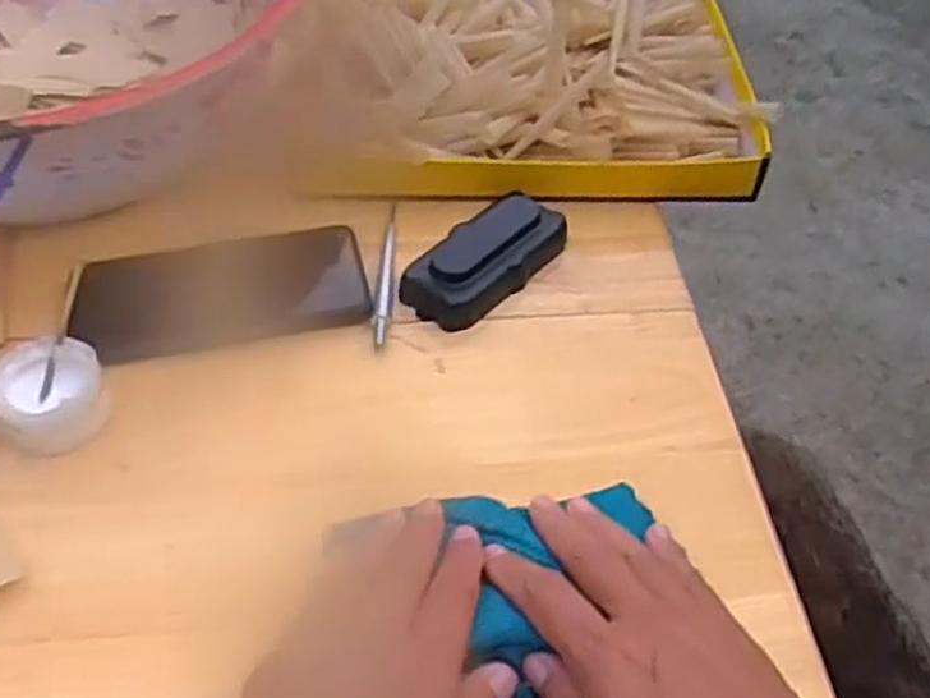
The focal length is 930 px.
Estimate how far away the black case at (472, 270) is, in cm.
54.7
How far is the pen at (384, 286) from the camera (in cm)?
54.4
